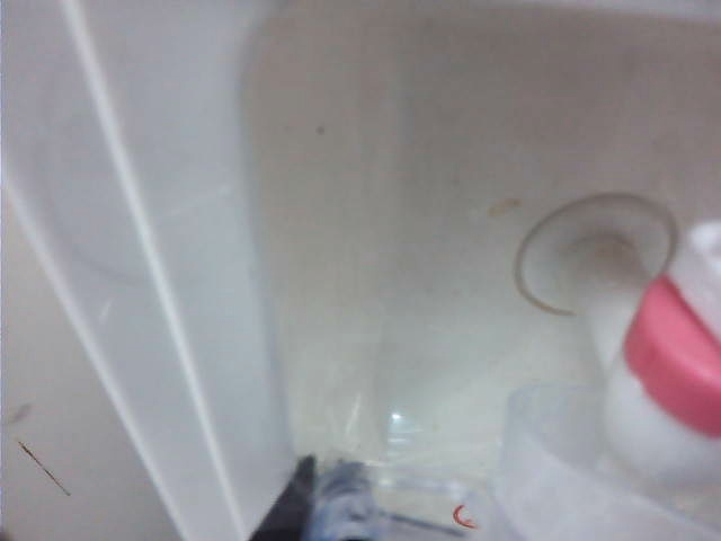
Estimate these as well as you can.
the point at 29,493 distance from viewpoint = 210 mm
